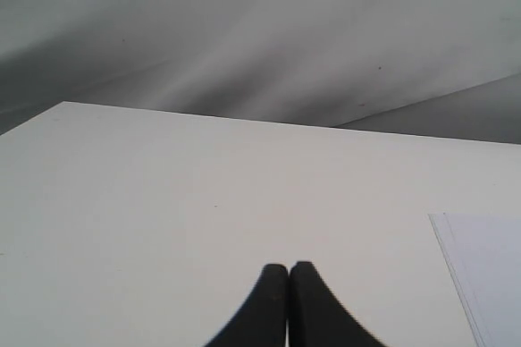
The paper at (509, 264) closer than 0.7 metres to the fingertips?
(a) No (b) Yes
b
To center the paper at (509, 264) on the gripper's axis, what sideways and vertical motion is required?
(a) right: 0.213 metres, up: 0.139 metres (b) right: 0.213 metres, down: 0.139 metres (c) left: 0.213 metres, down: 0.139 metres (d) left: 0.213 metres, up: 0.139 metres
b
